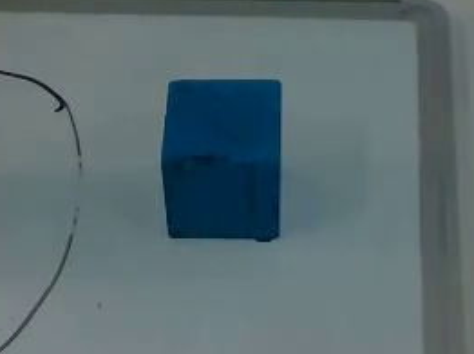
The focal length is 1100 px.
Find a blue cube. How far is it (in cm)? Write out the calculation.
Position in the image: (225, 125)
Endpoints: (219, 236), (223, 79)
Size in pixels = sqrt((223 - 219)**2 + (236 - 79)**2) = 157 px
True size ~ 6.8 cm
Distance from the camera = focal length * true size / size in pixels = 1100 * 6.8 / 157 = 47.6 cm
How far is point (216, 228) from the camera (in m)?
0.479
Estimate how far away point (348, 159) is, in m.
0.515
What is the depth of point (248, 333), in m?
0.452
